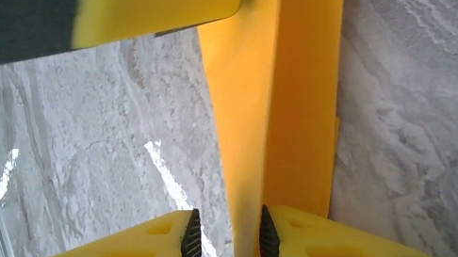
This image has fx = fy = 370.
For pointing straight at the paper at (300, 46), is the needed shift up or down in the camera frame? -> Up, in its own frame.
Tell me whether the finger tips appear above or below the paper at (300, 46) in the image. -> The finger tips appear below the paper at (300, 46) in the image.
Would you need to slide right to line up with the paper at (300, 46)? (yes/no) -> Yes.
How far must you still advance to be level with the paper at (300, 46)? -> 2.1 cm ahead.
